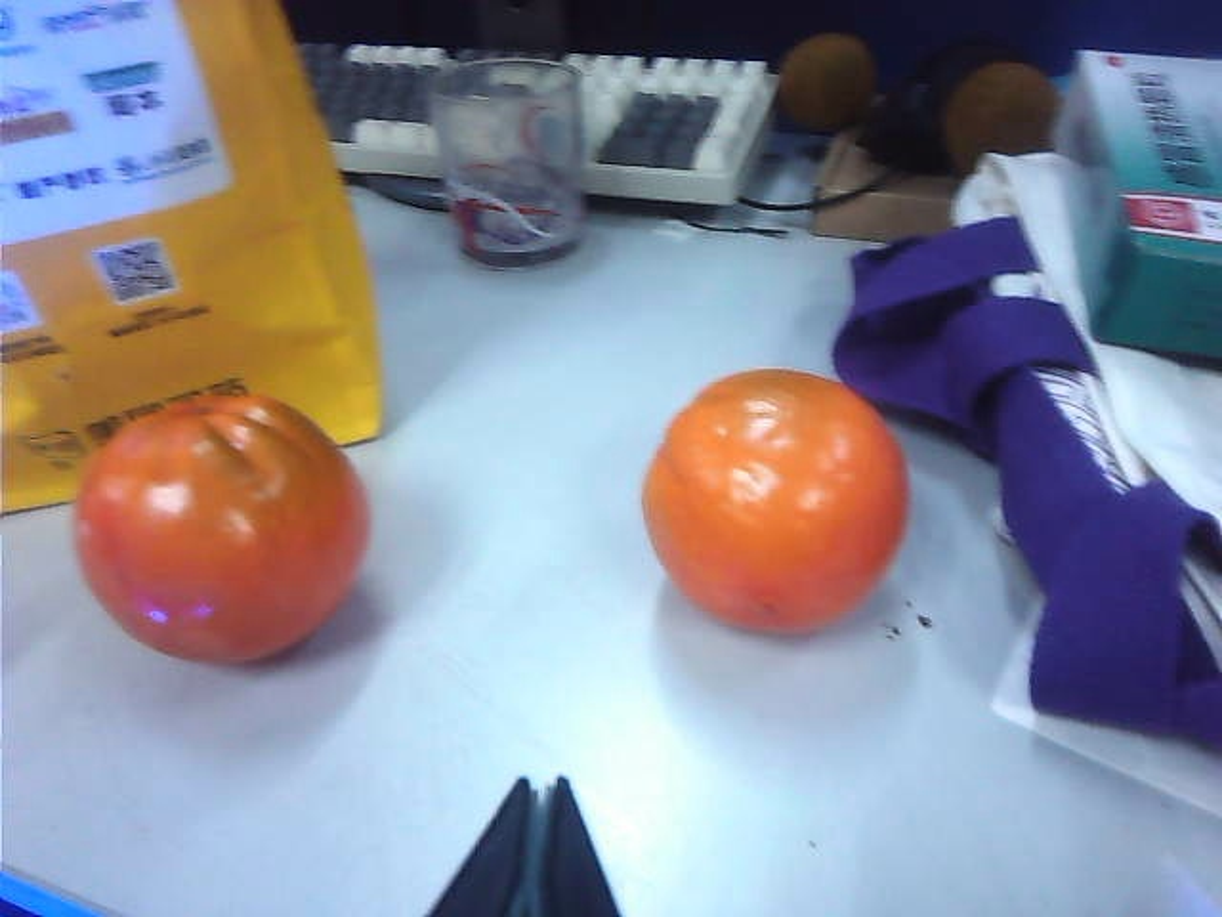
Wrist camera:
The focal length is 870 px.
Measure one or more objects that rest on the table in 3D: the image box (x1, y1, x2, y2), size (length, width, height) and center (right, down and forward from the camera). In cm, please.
1. orange tomato: [643, 369, 907, 632], [6.4, 5.2, 7.4], [4.6, 2.3, 25.0] cm

